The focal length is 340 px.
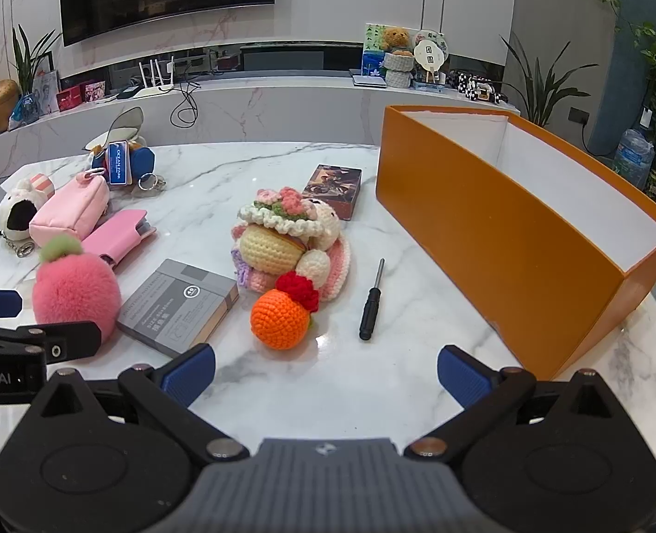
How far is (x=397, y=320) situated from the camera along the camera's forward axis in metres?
0.277

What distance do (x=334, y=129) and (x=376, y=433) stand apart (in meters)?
1.476

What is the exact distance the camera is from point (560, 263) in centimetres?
19.2

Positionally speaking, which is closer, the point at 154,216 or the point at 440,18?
the point at 154,216

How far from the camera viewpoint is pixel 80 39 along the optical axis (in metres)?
1.199

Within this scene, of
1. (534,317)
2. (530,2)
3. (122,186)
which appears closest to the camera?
(534,317)

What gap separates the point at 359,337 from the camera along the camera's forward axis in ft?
0.860

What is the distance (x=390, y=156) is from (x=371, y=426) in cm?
27.7

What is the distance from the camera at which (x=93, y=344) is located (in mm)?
147

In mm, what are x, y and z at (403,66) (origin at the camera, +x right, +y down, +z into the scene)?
(344, -904, 1368)

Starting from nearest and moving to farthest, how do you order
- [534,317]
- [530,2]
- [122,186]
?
[534,317] < [122,186] < [530,2]

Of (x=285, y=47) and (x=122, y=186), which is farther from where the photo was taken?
(x=285, y=47)

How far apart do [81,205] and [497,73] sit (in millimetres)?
1922

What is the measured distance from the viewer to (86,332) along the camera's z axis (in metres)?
0.143

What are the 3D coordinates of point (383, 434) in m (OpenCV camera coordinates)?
(0.035, 0.106, 0.202)

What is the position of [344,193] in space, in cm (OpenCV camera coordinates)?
(1.8, -8.0, 37.9)

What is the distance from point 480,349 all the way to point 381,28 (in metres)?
1.635

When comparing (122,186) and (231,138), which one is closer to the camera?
(122,186)

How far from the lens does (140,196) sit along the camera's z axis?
0.419 meters

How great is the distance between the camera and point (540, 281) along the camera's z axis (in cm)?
21.2

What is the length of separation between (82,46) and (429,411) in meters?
2.267

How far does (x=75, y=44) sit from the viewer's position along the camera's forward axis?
4.201 feet

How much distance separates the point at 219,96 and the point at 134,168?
1.181m
